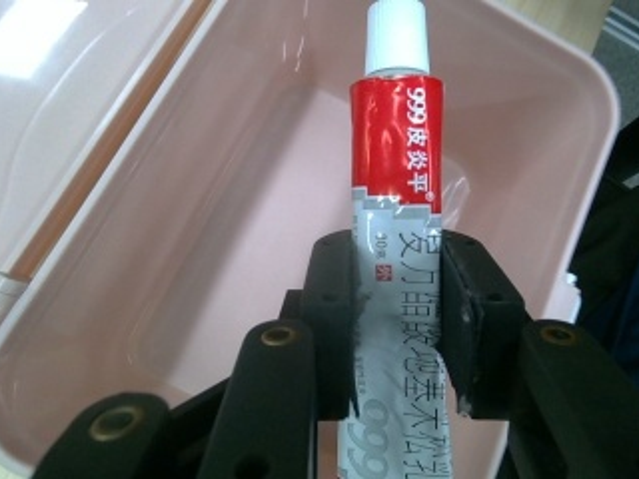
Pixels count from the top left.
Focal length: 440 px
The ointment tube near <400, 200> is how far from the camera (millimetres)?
95
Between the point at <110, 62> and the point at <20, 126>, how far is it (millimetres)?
63
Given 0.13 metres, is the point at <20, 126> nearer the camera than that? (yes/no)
No
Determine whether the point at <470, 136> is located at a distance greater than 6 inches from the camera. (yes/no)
Yes
